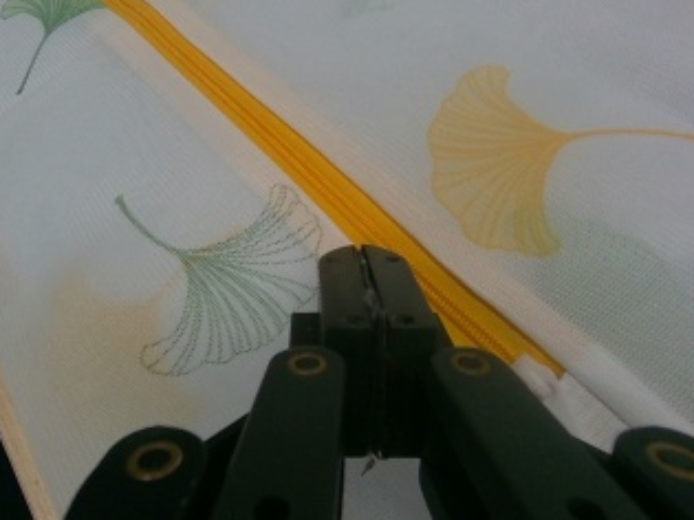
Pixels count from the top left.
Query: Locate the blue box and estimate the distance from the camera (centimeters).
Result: not visible
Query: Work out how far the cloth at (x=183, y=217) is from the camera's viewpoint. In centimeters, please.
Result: about 12.3 centimeters
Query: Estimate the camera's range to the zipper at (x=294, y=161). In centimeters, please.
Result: about 12.6 centimeters
